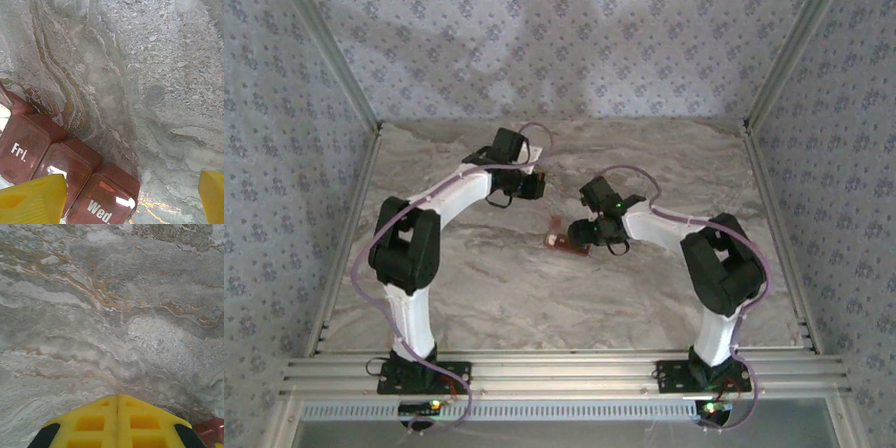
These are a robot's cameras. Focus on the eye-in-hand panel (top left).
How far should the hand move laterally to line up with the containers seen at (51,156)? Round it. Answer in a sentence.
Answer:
Centering the tool tip on the containers seen at (51,156) calls for a sideways translation of 0.04 meters left.
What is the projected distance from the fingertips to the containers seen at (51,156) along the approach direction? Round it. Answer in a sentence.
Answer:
Projected onto the approach axis, the distance from the fingertips to the containers seen at (51,156) comes to 0.01 meters.
